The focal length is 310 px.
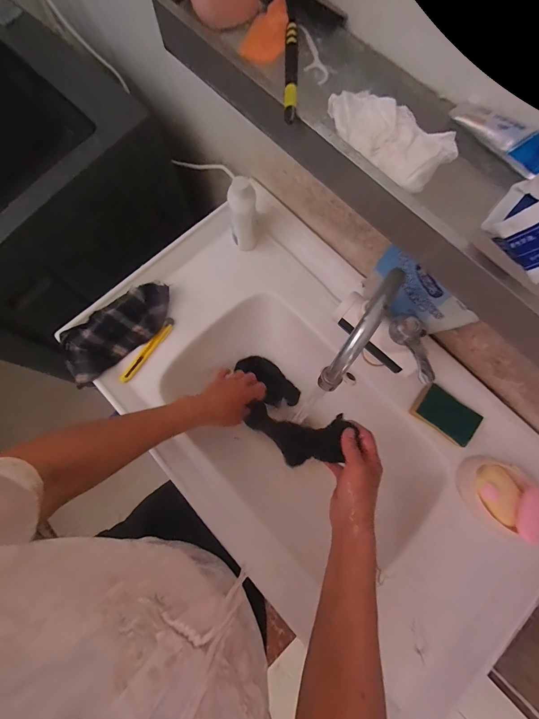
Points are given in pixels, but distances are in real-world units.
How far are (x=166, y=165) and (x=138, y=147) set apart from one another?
72mm

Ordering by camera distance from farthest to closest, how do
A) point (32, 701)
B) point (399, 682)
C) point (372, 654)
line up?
point (399, 682)
point (372, 654)
point (32, 701)

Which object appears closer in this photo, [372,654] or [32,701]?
[32,701]

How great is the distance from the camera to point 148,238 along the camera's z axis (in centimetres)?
73.2

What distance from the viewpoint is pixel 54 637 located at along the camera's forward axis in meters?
0.189

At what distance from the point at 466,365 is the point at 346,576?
37.1 centimetres

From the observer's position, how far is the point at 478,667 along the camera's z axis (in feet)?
1.422

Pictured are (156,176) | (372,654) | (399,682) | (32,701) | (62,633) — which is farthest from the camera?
(156,176)

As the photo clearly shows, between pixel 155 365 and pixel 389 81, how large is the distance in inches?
19.26

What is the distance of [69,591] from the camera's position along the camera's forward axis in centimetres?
22.3

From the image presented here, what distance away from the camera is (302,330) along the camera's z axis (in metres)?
0.638

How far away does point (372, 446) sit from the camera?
441mm

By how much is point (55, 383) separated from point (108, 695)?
2.315 ft

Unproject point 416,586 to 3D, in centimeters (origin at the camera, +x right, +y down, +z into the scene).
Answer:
(22.5, 34.8, 48.0)

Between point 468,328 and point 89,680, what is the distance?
1.781ft

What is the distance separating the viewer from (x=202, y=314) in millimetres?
587

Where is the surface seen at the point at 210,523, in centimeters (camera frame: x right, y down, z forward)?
(-9.3, 25.8, 49.4)

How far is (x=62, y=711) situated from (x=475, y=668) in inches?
21.02

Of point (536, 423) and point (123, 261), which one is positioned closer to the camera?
point (536, 423)

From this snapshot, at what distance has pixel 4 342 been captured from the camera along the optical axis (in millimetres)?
618

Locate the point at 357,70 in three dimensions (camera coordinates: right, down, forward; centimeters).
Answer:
(8.3, -27.1, 29.4)

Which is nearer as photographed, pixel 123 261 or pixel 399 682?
pixel 399 682

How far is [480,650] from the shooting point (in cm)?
44.1
